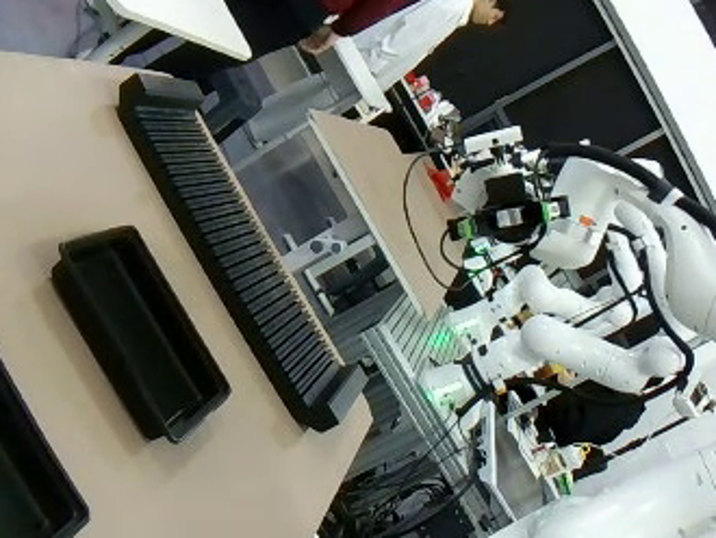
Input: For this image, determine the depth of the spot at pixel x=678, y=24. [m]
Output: approx. 4.429 m
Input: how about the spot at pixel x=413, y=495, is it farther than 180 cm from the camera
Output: yes
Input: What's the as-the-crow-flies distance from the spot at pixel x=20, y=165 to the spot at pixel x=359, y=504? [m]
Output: approx. 1.937 m
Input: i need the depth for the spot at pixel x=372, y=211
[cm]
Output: approx. 211.0 cm
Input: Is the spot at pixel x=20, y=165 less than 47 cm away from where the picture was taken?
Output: no
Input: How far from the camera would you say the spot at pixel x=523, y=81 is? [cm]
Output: approx. 475.4 cm
